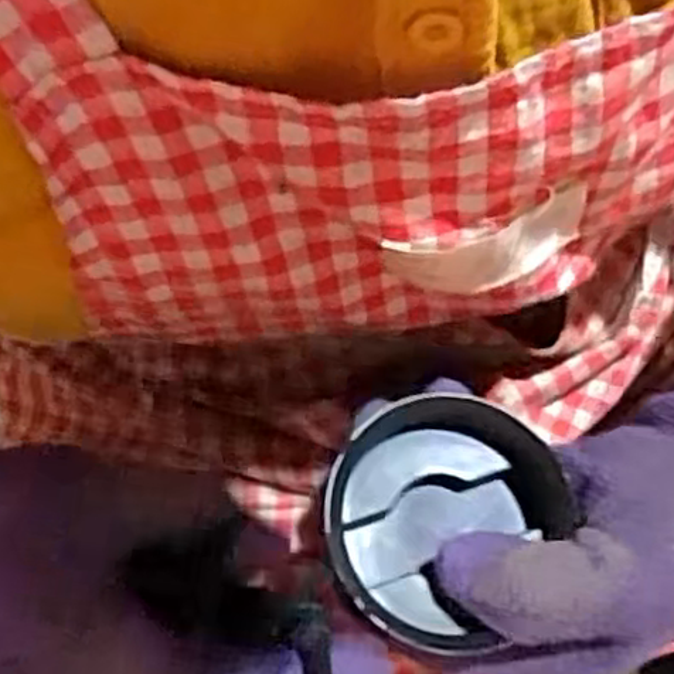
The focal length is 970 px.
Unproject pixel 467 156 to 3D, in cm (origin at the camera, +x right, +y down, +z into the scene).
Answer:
(3.3, -4.6, 24.5)

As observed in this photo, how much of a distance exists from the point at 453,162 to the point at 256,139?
0.167ft

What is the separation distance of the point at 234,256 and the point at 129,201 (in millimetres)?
37

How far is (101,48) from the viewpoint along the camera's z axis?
0.717 ft

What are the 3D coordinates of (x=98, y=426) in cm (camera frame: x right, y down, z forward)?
(-11.1, 4.2, 44.9)

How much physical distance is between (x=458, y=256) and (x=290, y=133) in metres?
0.07

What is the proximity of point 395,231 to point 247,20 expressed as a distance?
76 mm

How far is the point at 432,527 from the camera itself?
0.32m

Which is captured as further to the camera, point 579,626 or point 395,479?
point 395,479

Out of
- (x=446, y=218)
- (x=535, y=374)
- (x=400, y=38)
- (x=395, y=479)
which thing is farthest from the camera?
(x=535, y=374)

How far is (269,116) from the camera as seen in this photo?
0.762 ft

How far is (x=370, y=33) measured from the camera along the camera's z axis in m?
0.22

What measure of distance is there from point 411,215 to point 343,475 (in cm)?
8.6

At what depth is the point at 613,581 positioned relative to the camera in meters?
0.27

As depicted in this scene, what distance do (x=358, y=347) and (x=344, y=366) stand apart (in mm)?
10

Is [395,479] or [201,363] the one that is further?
[201,363]

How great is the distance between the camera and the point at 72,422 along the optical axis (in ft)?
1.50

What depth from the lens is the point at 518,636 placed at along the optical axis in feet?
0.92

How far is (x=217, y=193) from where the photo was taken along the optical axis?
0.27 meters

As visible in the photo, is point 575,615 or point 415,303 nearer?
point 575,615

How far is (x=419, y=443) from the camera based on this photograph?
0.31 m

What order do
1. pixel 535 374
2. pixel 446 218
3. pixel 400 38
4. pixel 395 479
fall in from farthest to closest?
1. pixel 535 374
2. pixel 395 479
3. pixel 446 218
4. pixel 400 38

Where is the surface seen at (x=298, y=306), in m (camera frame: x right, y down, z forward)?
(-0.013, -0.010, 0.312)
